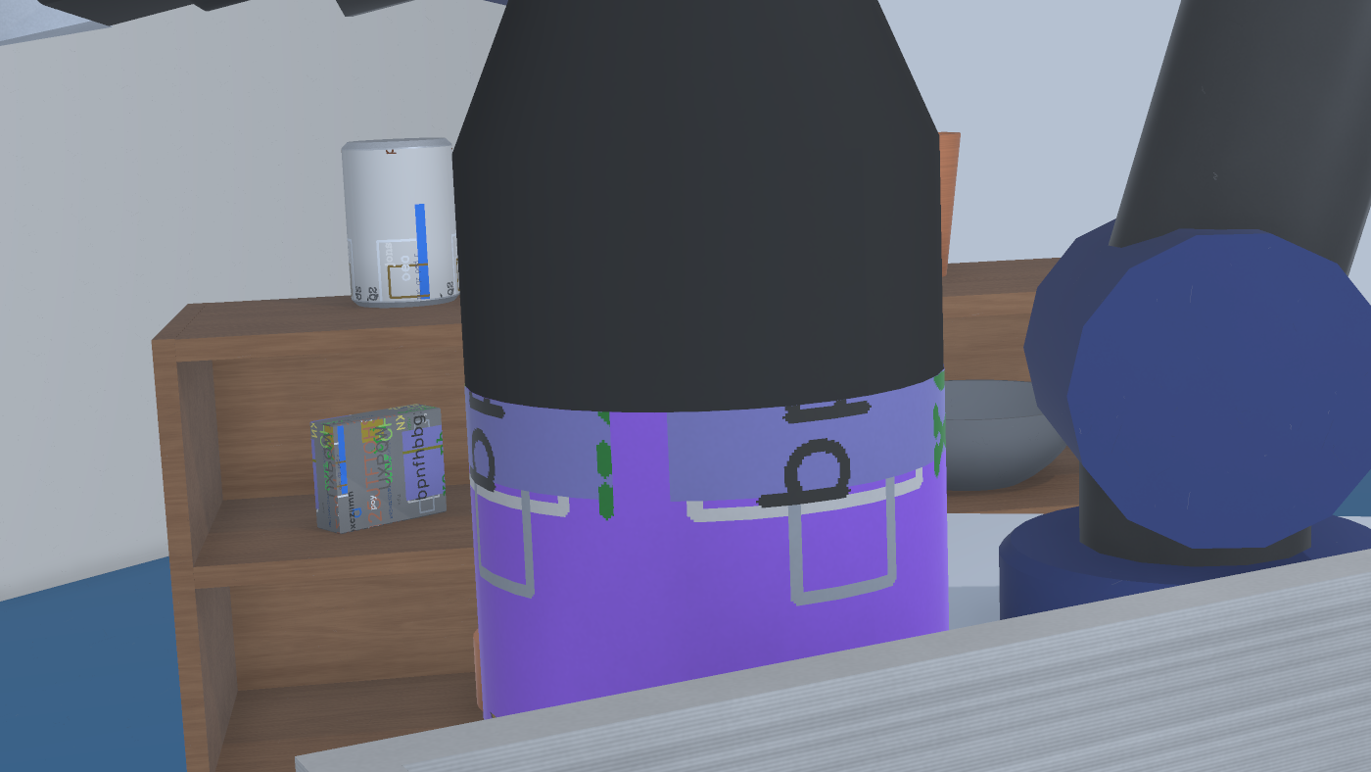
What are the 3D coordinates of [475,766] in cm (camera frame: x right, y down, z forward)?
(-2.5, 4.4, 22.8)

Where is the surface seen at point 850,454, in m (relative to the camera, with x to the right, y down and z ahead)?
(0.024, 0.010, 0.281)

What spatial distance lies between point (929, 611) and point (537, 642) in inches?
2.36

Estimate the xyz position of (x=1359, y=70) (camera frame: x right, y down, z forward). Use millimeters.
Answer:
(207, -97, 600)

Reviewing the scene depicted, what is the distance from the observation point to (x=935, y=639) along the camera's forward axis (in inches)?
10.42

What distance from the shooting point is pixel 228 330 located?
121.6cm

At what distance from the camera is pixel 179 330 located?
4.007 feet

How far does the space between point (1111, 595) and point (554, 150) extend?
382 millimetres

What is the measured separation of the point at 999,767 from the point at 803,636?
35 mm

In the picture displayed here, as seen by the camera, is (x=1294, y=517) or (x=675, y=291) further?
(x=1294, y=517)

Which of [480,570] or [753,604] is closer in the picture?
[753,604]

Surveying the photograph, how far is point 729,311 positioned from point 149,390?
3534 millimetres

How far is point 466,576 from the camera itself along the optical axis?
56.37 inches

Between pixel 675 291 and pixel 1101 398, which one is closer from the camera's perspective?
pixel 675 291

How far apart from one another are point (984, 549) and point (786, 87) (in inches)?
21.61

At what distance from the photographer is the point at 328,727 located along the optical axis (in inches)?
52.42

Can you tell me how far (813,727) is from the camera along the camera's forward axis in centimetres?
24.9

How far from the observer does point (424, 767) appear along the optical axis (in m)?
0.225

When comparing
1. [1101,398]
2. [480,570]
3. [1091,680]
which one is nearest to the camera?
[1091,680]

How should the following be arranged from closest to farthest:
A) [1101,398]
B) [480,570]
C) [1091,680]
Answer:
[1091,680] → [480,570] → [1101,398]

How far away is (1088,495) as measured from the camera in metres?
0.653

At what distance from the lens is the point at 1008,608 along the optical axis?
0.656 meters

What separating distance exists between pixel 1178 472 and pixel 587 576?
36.2 centimetres
